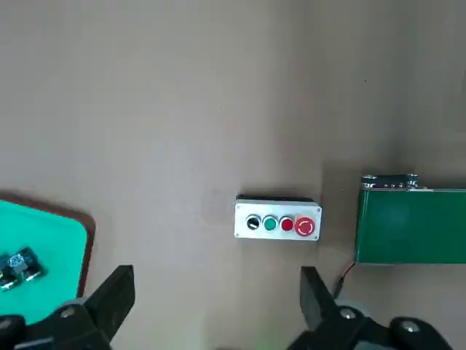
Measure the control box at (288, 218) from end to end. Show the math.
Physical size: about 16.8 cm
Endpoints: (235, 216), (320, 220)
Size in the image = sqrt((320 - 235)^2 + (220 - 216)^2) = 85 px
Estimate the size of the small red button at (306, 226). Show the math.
Physical size: about 3.8 cm
Endpoints: (295, 226), (314, 226)
Size in the image = 314 - 295 = 19 px
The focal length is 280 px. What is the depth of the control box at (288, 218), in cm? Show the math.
Depth = focal length * physical size / size in the image = 280 * 16.8 / 85 = 55.3 cm
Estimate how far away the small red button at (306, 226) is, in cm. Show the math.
Depth = focal length * physical size / size in the image = 280 * 3.8 / 19 = 56.0 cm
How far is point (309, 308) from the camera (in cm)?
12.5
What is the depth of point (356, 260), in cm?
57.7
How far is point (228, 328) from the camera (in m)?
0.68
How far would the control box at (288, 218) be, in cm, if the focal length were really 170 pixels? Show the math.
Depth = focal length * physical size / size in the image = 170 * 16.8 / 85 = 33.6 cm
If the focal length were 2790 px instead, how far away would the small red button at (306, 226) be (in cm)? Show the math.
Depth = focal length * physical size / size in the image = 2790 * 3.8 / 19 = 558.0 cm
